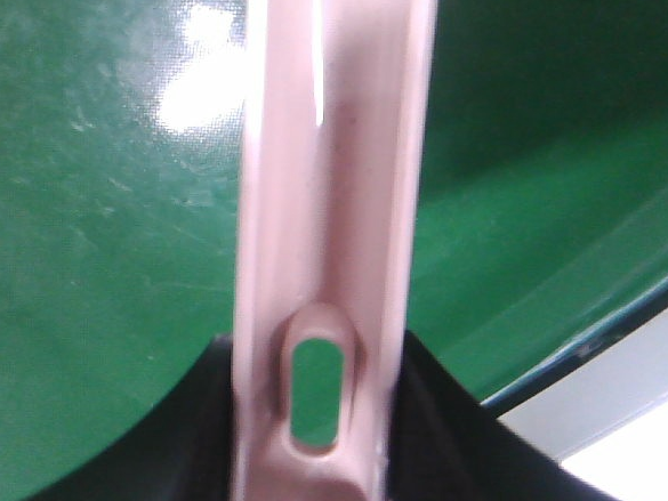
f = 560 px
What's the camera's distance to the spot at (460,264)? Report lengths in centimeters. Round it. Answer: Close to 21 cm.
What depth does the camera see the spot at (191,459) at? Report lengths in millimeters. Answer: About 74 mm.
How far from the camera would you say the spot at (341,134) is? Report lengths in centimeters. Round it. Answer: The spot at (341,134) sits about 12 cm away.
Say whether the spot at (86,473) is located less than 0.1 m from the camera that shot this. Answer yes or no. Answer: yes
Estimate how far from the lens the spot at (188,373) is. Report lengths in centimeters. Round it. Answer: I'd estimate 10 cm.
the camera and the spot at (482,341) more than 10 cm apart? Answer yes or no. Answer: yes
